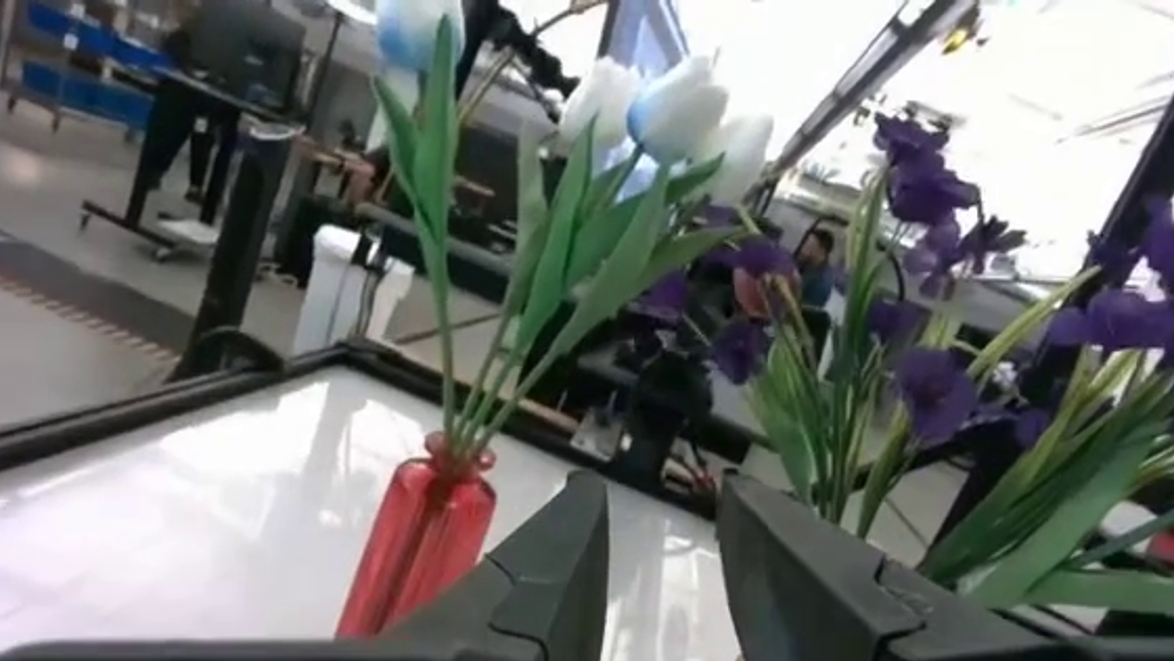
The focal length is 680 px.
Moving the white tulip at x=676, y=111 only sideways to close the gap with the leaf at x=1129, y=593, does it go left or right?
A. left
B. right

B.

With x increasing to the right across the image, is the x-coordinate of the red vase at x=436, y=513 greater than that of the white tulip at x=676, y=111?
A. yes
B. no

B.

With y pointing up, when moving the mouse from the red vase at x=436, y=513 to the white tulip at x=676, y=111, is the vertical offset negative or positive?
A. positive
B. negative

A.

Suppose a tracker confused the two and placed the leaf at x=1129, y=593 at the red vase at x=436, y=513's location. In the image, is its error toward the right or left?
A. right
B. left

B.

